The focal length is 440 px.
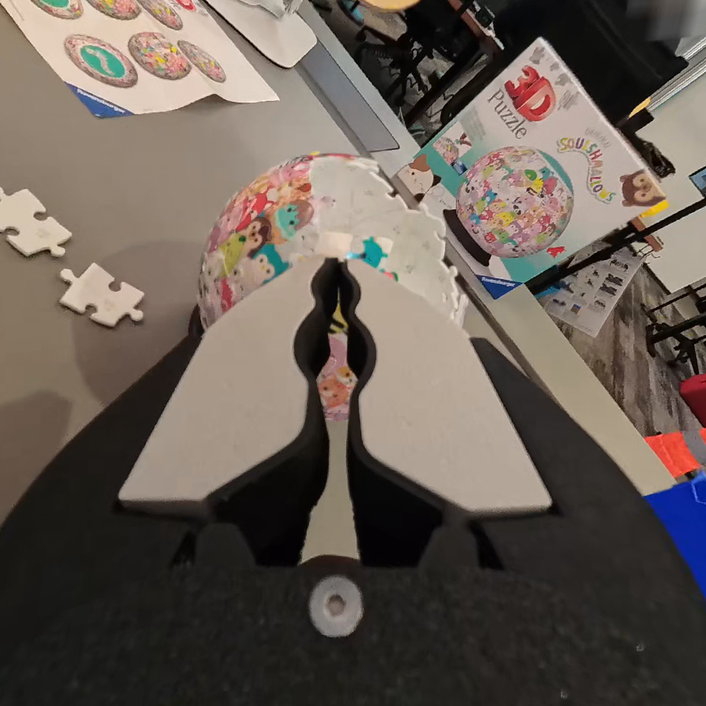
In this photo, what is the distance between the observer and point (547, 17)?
1391 millimetres

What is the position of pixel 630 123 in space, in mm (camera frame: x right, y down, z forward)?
(1447, -1212, 2200)

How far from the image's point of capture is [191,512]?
0.213 feet

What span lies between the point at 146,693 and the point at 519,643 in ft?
0.123

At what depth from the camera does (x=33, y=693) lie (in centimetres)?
4.6

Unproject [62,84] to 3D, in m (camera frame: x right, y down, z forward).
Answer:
(-0.175, -0.164, 0.245)

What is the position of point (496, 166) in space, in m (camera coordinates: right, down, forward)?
(0.154, -0.203, 0.454)

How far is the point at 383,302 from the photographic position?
0.104 m

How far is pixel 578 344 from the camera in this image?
280.7 cm

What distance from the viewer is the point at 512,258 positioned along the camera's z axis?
0.493 m

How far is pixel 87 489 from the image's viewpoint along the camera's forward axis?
2.62 inches

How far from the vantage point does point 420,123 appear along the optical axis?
2.727 m

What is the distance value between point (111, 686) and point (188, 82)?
0.372 m

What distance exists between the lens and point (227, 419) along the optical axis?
0.253 ft

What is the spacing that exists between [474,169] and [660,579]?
1.560 feet
